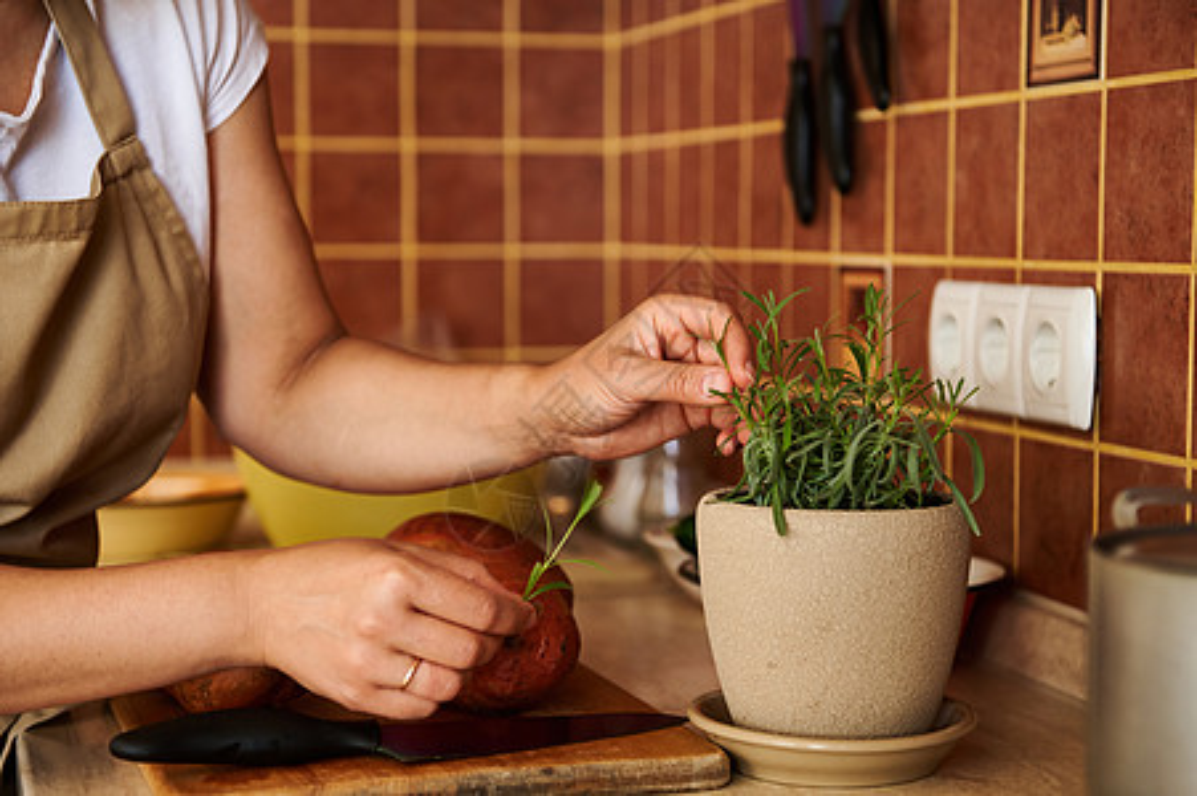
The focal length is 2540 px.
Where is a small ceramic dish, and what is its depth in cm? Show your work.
Location: (832, 749)
Endpoints: (691, 720), (948, 752)
Span in pixels = sqrt((948 - 691)**2 + (752 - 720)**2) = 259 px
Actual span ~ 12.7 cm
Distance = focal length * actual span / span in pixels = 2540 * 12.7 / 259 = 124.5 cm
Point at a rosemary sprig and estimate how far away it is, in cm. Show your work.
Location: (558, 547)
Endpoints: (532, 598), (595, 481)
Span in pixels = sqrt((595 - 532)**2 + (598 - 481)**2) = 133 px
Actual span ~ 7.1 cm
Distance = focal length * actual span / span in pixels = 2540 * 7.1 / 133 = 135.6 cm
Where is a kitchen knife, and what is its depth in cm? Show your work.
Location: (359, 736)
Endpoints: (110, 746), (683, 720)
Span in pixels = sqrt((683 - 110)**2 + (746 - 720)**2) = 574 px
Actual span ~ 28.3 cm
Distance = focal length * actual span / span in pixels = 2540 * 28.3 / 574 = 125.2 cm
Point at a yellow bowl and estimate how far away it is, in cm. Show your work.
Location: (378, 510)
Endpoints: (253, 505), (537, 502)
Span in pixels = sqrt((537 - 253)**2 + (505 - 502)**2) = 284 px
Actual span ~ 19.9 cm
Distance = focal length * actual span / span in pixels = 2540 * 19.9 / 284 = 178.0 cm
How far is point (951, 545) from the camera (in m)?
1.225
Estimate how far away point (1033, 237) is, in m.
1.509
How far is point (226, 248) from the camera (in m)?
1.541
